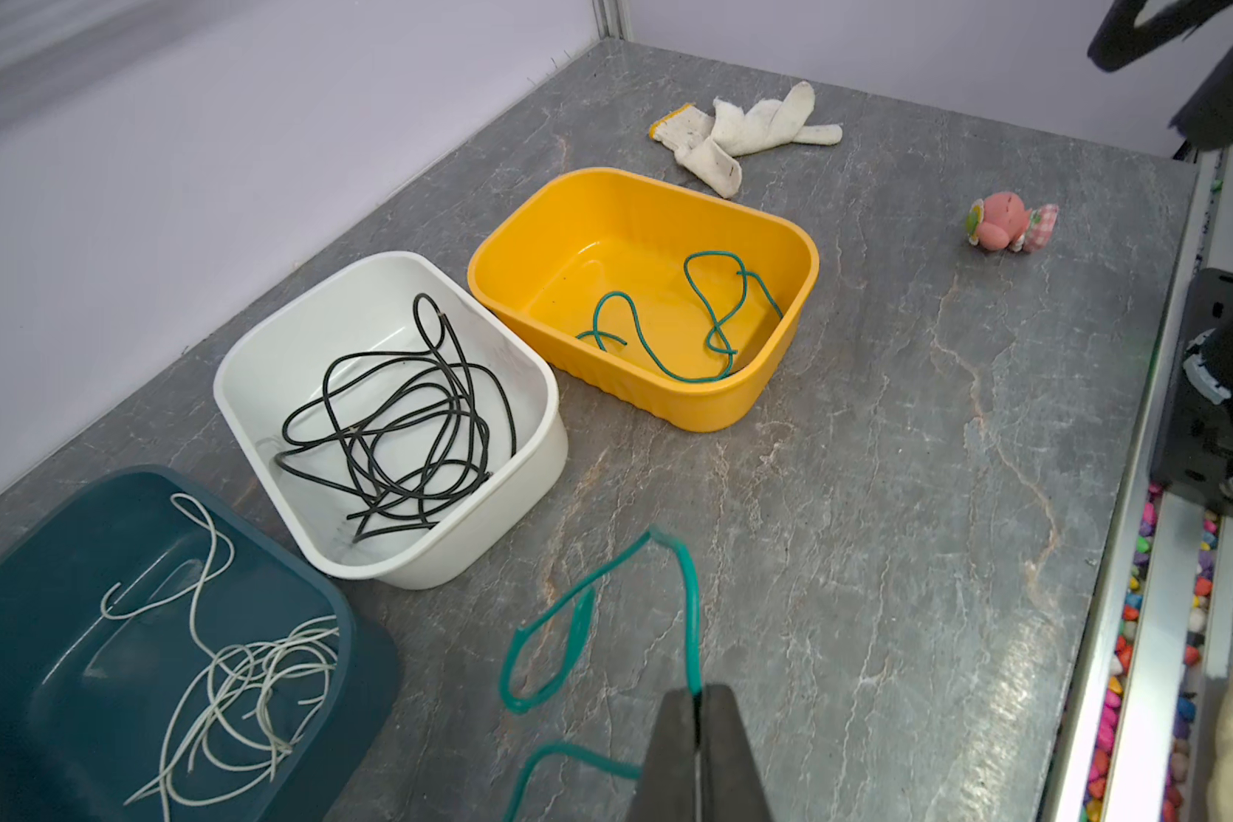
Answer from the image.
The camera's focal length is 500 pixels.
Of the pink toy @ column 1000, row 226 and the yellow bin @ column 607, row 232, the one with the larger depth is the yellow bin.
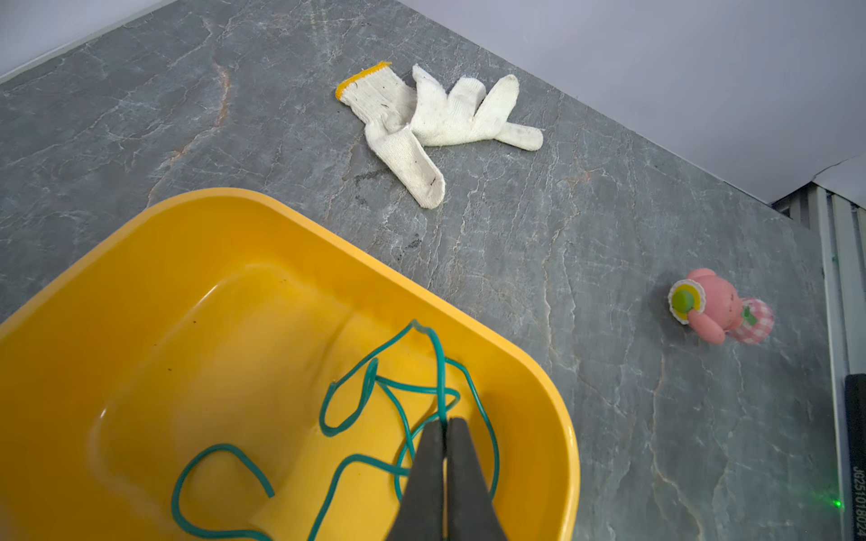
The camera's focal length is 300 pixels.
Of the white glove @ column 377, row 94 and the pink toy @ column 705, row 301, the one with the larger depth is the white glove.
